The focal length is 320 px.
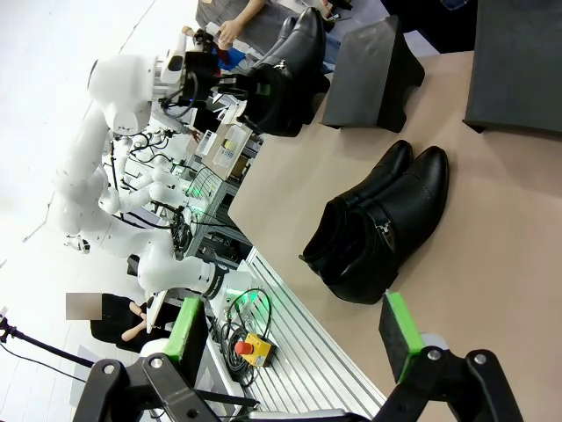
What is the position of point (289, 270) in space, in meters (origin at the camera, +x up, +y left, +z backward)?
(-0.119, -0.017, -0.710)

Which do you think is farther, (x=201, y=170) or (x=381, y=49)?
(x=201, y=170)

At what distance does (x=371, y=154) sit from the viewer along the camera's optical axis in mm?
628

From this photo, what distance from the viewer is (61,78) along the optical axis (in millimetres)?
2877

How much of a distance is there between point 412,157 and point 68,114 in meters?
3.902

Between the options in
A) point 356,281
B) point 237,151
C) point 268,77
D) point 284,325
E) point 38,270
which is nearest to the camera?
point 356,281

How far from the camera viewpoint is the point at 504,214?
1.115 ft

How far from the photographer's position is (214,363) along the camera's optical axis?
3.227 ft

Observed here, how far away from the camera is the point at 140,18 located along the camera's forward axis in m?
3.086

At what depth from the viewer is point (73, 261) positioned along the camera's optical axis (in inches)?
123.02

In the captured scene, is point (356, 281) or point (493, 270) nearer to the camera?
point (493, 270)

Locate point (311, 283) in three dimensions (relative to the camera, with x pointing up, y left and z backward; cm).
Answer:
(-13.2, -5.9, -62.4)

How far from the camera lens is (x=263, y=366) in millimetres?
865

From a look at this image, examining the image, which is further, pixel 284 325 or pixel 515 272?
pixel 284 325

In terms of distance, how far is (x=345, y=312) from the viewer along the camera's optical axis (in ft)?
1.684

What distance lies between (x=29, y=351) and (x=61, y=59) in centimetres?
320.0

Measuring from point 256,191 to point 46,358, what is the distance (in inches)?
101.16

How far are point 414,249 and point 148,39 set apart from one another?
3980 millimetres

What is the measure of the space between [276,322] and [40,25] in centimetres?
428.3

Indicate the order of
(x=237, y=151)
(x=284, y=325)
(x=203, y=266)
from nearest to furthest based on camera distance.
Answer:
(x=284, y=325) < (x=203, y=266) < (x=237, y=151)

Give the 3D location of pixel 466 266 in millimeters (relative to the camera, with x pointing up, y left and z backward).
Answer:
(-64, -241, -362)

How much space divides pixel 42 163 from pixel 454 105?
4.073m

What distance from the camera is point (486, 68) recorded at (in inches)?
13.48
